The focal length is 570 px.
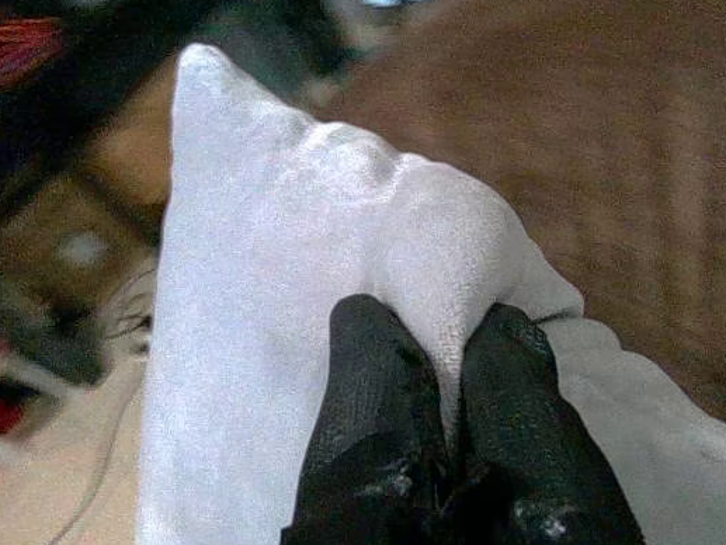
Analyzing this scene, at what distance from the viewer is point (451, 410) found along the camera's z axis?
7.0cm

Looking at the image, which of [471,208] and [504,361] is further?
[471,208]

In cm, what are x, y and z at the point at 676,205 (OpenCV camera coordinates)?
(22.5, -4.8, 40.0)

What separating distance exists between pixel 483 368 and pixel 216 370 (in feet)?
0.325

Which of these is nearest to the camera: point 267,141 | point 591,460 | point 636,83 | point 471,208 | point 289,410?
point 591,460

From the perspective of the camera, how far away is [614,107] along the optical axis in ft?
1.335

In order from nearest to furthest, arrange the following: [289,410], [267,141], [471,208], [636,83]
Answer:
[471,208]
[289,410]
[267,141]
[636,83]

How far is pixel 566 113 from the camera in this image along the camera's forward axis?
43.0 cm

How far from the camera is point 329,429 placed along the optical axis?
0.216 feet

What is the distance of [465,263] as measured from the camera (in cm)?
8.3

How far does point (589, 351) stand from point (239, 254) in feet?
0.310

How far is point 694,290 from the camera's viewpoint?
42.0 cm

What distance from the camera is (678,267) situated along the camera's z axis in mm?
420

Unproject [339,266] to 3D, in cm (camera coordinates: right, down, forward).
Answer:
(-0.5, -0.1, 12.1)

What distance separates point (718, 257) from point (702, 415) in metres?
0.350

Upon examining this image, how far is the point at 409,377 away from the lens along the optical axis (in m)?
0.066

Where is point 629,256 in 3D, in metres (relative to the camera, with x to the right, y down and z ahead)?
(0.211, -0.013, 0.441)

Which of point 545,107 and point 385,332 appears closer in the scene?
point 385,332

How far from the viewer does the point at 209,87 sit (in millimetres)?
202

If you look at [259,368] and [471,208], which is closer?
[471,208]

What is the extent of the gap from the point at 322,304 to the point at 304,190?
0.035 metres

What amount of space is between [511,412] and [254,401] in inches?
3.31

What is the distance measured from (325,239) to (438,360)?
61 millimetres
